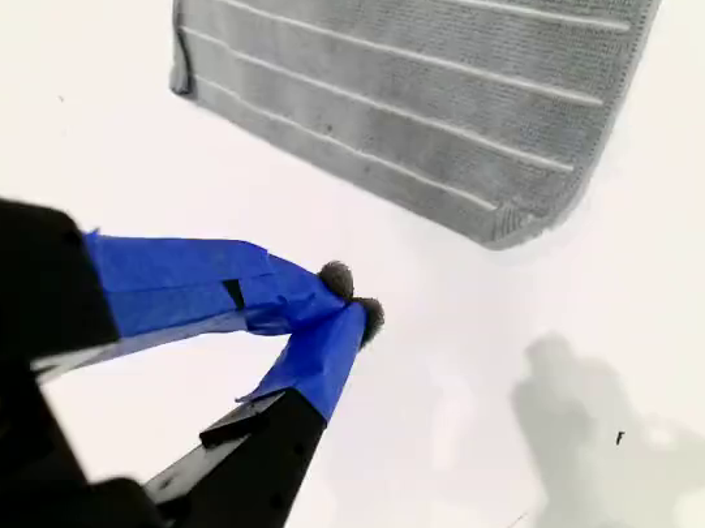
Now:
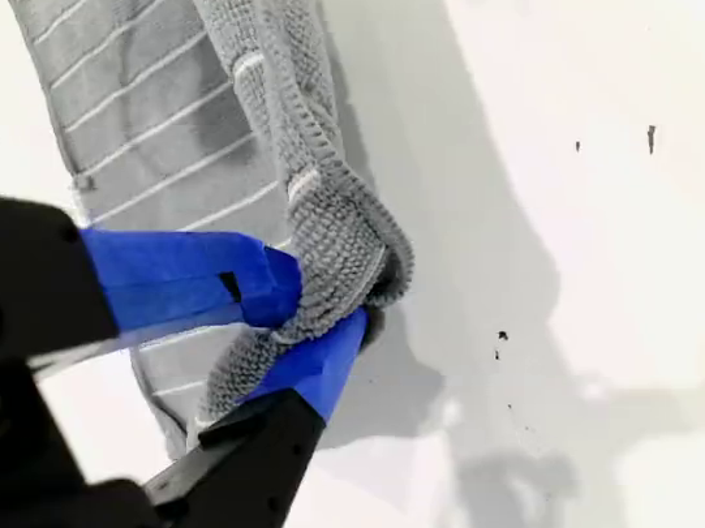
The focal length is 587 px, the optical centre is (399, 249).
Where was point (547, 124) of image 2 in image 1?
out of view
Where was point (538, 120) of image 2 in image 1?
out of view
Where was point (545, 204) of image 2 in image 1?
out of view
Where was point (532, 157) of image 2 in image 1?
out of view
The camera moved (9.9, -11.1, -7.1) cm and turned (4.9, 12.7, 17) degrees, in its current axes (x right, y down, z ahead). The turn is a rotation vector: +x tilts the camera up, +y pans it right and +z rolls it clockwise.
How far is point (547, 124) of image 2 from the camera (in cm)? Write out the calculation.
In image 1: out of view, so can't triangulate
Depth by eye: about 19.2 cm
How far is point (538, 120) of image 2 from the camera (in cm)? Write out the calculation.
In image 1: out of view, so can't triangulate
Depth by eye: about 19.3 cm
